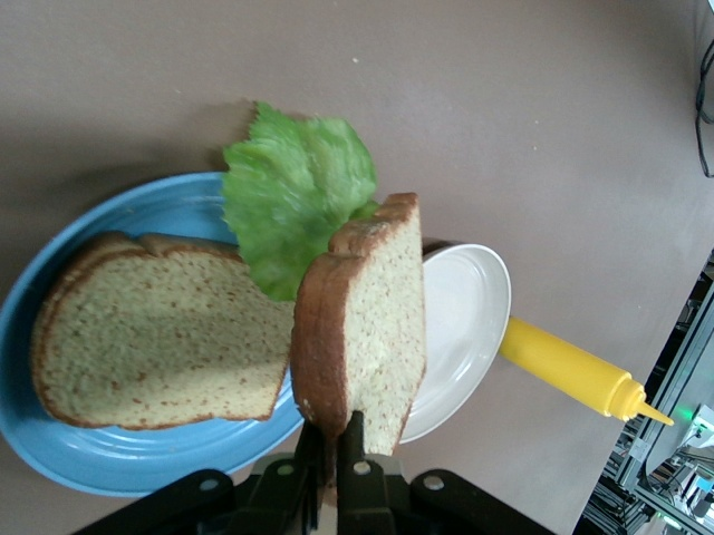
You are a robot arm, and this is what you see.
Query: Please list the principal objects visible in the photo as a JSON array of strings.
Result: ["blue plate", "white plate", "bread slice on the blue plate", "bread slice in the gripper", "lettuce leaf", "yellow squeeze bottle", "black gripper"]
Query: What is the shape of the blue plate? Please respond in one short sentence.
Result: The blue plate is round.
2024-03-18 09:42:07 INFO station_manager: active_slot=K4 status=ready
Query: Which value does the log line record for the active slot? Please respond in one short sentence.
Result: The log line records the active slot as K4.
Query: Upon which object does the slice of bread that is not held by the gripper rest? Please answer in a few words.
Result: On the blue plate
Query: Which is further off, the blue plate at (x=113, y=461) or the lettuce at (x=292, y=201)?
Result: The blue plate is the more distant one.
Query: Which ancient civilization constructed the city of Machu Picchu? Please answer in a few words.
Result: The Inca civilization
